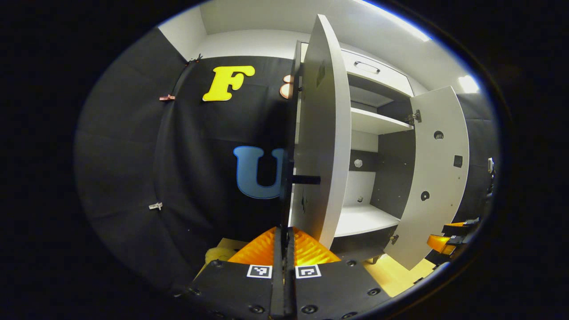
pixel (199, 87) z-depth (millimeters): 584
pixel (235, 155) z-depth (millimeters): 710
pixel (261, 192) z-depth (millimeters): 754
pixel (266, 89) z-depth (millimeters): 724
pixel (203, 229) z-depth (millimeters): 625
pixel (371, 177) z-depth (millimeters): 550
